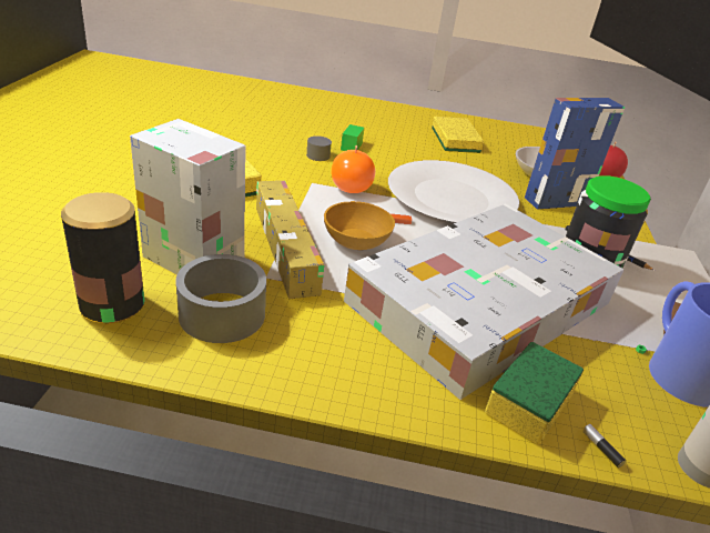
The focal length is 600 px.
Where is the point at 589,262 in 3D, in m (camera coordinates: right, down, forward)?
(0.285, -0.005, 0.723)

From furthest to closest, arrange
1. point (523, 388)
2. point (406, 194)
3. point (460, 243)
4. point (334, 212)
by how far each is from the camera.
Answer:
point (406, 194) → point (334, 212) → point (460, 243) → point (523, 388)

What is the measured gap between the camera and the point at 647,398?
0.621 m

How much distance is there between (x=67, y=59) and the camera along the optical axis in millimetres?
1259

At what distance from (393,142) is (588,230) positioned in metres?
0.443

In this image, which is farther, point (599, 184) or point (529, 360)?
point (599, 184)

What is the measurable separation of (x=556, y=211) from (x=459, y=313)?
41.7 cm

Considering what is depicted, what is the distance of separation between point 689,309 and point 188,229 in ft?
1.724

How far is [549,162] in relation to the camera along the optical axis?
2.959 feet

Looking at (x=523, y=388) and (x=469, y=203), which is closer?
(x=523, y=388)

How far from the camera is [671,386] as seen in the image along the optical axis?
2.052 feet

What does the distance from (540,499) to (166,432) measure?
86.7 centimetres

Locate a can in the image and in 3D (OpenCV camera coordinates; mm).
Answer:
(104, 255), at (-238, -10, 568)

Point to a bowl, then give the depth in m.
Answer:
(358, 224), 0.824 m

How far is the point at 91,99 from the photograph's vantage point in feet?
3.603

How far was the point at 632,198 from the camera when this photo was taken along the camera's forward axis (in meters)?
0.740

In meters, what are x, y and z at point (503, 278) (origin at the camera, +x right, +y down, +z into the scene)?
(0.167, 0.013, 0.674)

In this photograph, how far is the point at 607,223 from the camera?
0.744 meters

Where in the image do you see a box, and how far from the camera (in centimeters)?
[572, 150], 89.5 centimeters

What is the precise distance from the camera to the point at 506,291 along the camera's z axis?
0.653 m
